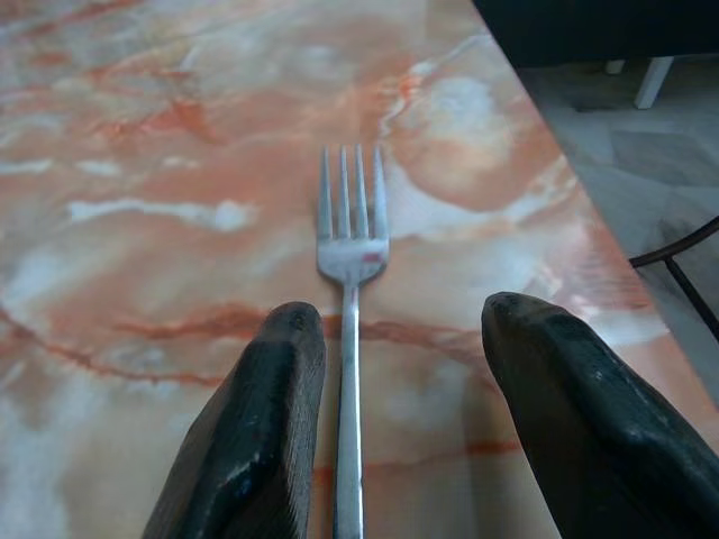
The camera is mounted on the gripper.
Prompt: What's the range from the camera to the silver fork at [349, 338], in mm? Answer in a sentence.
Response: From the viewpoint of this photo, the silver fork at [349, 338] is 122 millimeters away.

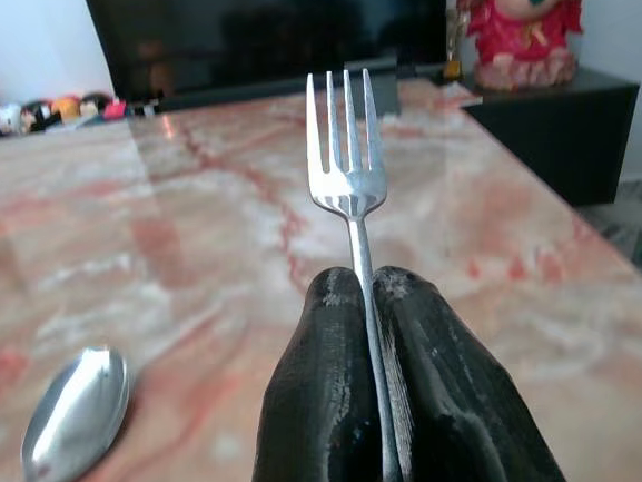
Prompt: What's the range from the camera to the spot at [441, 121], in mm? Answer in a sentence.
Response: From the viewpoint of this photo, the spot at [441, 121] is 511 millimeters away.

